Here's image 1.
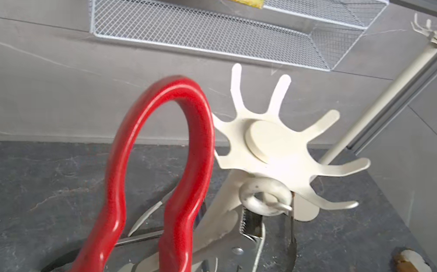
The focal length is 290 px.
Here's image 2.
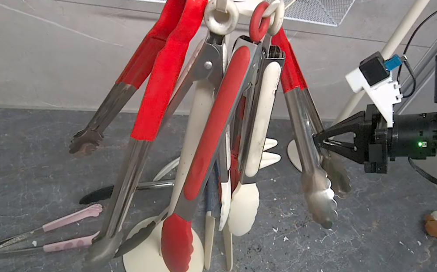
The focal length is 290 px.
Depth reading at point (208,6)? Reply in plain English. The distance between the camera and point (208,6) comes out to 21 cm.
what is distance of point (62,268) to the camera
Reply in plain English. Point (62,268) lies at roughly 42 cm from the camera.
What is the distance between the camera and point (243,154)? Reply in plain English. Point (243,154) appears at a camera distance of 30 cm.
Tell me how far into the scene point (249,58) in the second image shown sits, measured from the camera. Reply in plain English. The estimated depth of point (249,58) in the second image shown from the camera is 22 cm.
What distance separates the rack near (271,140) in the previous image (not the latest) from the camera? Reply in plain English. The rack near (271,140) in the previous image (not the latest) sits 15 cm from the camera.
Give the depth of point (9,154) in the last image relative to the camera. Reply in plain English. From where the picture was taken, point (9,154) in the last image is about 53 cm away.
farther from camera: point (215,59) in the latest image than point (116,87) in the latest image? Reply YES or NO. NO.
